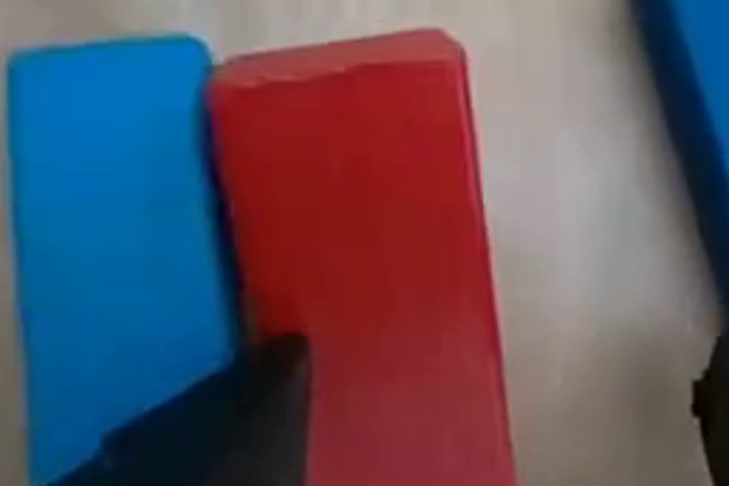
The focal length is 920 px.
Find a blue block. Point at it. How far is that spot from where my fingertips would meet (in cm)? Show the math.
Where the fingertips would meet: at (506, 374), depth ≈ 10.9 cm
Blue block: at (114, 241), depth ≈ 10.2 cm
Ahead = object depth − fingertip depth = 10.2 − 10.9 = -0.7 cm
Right of the fingertips ≈ -4.4 cm
Down from the fingertips ≈ -1.6 cm
Distance = √(ahead² + right² + down²) = √((-0.7)² + (-4.4)² + (-1.6)²) = 4.7 cm
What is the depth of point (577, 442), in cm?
11.8
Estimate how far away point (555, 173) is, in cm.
12.1
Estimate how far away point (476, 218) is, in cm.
10.2
